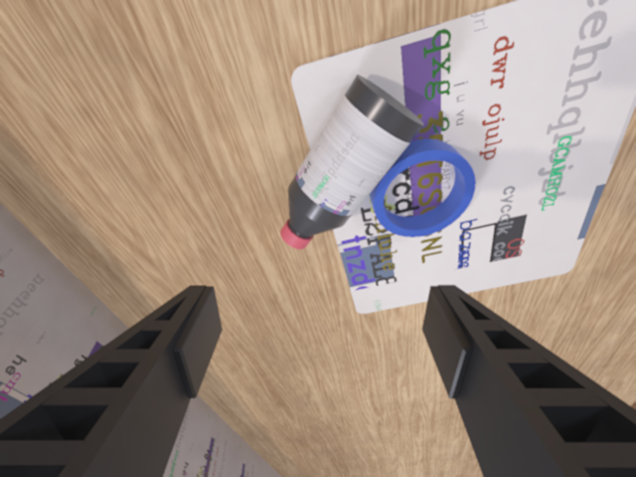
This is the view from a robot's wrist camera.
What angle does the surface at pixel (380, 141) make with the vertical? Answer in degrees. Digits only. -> 90
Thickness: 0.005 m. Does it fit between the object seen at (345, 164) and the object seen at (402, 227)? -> yes
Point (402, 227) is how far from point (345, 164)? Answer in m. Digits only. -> 0.118
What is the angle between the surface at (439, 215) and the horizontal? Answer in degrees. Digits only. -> 90
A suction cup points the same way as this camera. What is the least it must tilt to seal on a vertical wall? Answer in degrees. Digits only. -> 51
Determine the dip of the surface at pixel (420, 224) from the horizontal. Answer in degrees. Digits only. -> 89
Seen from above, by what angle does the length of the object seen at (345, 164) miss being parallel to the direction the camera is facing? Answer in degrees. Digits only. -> 35
